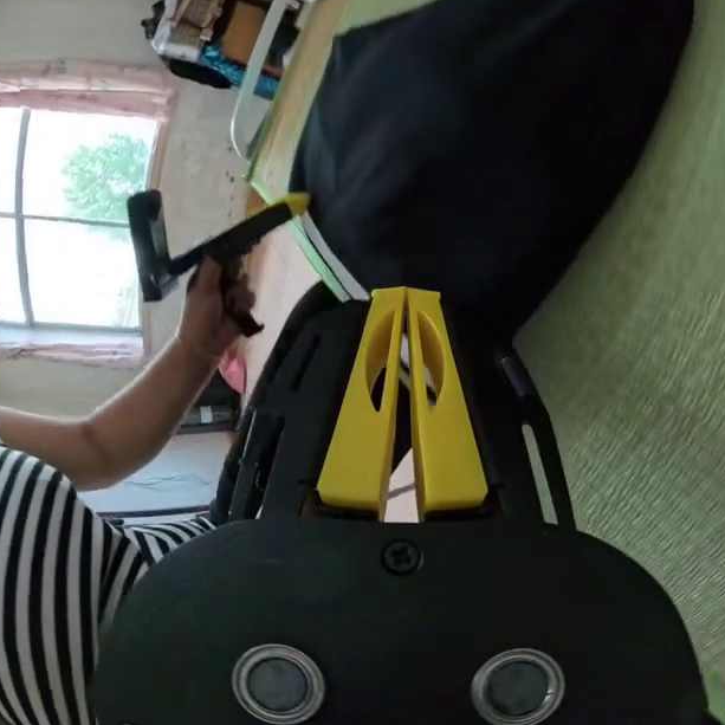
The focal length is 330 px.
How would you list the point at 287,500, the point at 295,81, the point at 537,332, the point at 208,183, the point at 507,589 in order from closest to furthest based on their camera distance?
the point at 507,589 → the point at 287,500 → the point at 537,332 → the point at 295,81 → the point at 208,183

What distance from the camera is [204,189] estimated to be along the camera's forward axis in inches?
108.69

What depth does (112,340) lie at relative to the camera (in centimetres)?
343.7

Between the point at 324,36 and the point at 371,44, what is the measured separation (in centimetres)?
41.7

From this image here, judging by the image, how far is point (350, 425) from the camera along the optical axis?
0.08 metres

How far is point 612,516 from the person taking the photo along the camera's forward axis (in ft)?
0.43

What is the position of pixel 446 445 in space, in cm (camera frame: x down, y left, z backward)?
(1.9, -1.8, -7.3)

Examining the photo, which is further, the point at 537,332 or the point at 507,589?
the point at 537,332

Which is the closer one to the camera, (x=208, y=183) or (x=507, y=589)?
(x=507, y=589)

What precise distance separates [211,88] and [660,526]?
137.48 inches

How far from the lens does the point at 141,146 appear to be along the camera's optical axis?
7.575 feet

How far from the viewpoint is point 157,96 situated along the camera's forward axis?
1.96 meters

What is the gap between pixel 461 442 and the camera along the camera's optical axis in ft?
0.24

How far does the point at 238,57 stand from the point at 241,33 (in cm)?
17.5

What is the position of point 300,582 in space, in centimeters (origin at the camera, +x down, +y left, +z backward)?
(3.6, 1.1, -4.8)

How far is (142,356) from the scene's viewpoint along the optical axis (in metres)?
3.54

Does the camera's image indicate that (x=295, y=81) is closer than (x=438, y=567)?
No

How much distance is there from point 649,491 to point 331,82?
18.44 inches

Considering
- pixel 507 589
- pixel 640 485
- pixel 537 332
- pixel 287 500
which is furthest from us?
pixel 537 332

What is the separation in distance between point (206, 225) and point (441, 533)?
11.879ft

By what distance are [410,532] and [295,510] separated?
0.02 metres

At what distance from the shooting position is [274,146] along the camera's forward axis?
0.66 m

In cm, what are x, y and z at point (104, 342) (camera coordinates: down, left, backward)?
(-10.5, 311.1, -337.7)
